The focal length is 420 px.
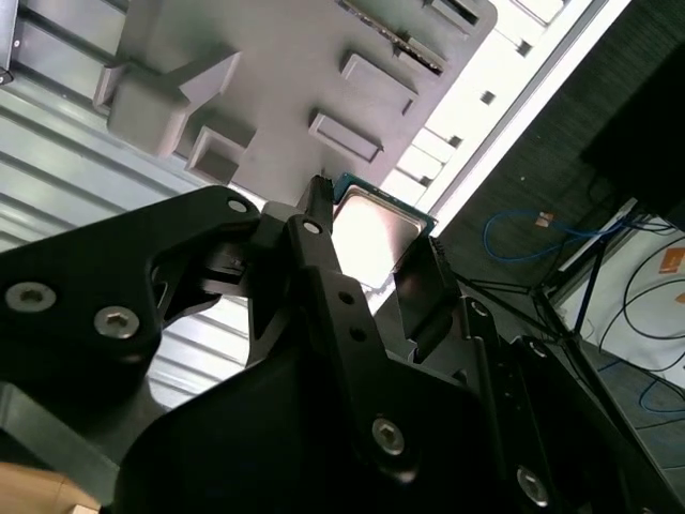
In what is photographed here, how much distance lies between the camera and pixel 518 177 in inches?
49.46

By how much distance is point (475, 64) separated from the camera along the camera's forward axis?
1.008 ft

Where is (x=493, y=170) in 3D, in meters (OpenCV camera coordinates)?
(0.450, -0.248, 1.247)

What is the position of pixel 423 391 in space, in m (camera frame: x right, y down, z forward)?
(0.016, 0.027, 0.082)

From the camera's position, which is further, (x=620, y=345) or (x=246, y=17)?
(x=620, y=345)

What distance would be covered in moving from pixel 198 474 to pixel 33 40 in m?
0.367

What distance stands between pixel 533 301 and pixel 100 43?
4.289 ft

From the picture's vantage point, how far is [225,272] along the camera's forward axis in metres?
0.107

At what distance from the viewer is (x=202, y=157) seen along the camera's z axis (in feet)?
1.049

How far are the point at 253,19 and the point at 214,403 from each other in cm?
29.2

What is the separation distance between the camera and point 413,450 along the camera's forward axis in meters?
0.064

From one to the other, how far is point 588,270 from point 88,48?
4.314 ft

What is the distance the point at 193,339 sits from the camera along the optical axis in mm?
455

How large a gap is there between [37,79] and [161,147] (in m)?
0.207

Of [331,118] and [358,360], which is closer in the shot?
[358,360]

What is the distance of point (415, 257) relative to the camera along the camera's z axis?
149mm

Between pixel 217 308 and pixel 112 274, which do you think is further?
pixel 217 308

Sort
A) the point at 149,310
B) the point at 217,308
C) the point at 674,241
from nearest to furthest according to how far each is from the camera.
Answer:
the point at 149,310, the point at 217,308, the point at 674,241

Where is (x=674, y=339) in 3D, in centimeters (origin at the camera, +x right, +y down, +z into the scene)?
(111.8, 28.6, 140.4)

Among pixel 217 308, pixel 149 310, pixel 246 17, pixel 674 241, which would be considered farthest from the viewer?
pixel 674 241

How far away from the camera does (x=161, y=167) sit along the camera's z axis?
1.153 ft

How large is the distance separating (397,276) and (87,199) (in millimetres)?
327

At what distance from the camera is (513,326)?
154.8cm
